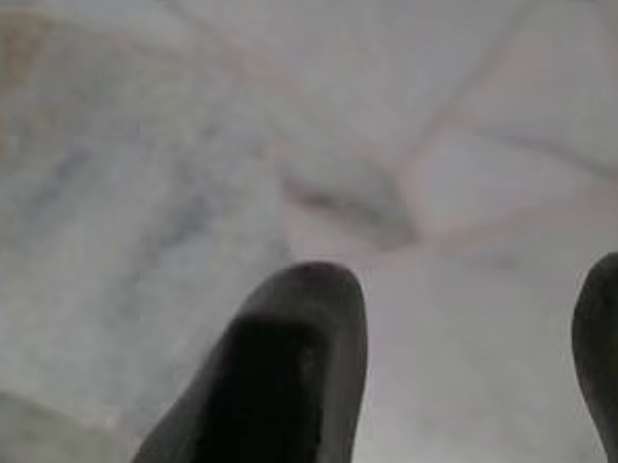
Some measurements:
the spot at pixel (387, 157) range from camera:
26.5 in
estimated depth of the spot at pixel (456, 320):
25.9 in
camera range to the spot at pixel (435, 391):
26.1 in
the spot at pixel (226, 172) depth (from camera):
27.9 in
the spot at pixel (57, 226) distance from viewpoint:
29.7 in
